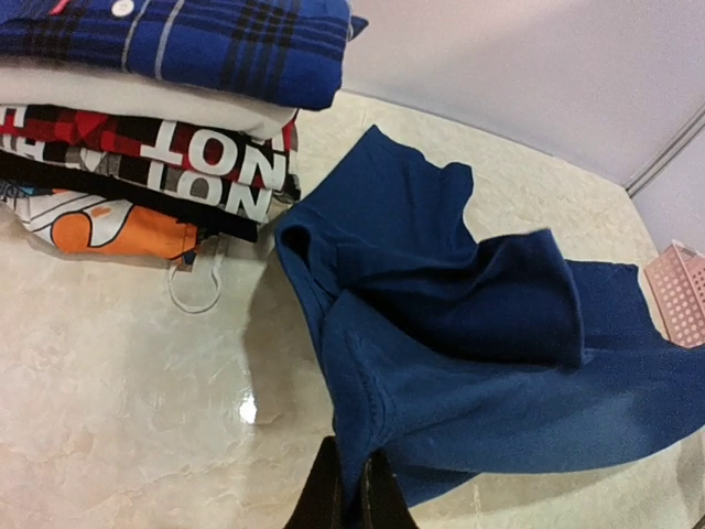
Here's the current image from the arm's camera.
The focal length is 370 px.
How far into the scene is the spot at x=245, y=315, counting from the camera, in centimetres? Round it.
29 centimetres

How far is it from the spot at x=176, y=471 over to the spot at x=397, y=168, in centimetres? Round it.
39 centimetres

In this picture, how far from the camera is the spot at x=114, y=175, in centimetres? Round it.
23 centimetres

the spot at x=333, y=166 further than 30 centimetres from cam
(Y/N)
Y

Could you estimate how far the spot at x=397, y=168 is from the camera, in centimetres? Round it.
44 centimetres

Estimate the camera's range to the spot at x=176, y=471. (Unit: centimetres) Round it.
21 centimetres

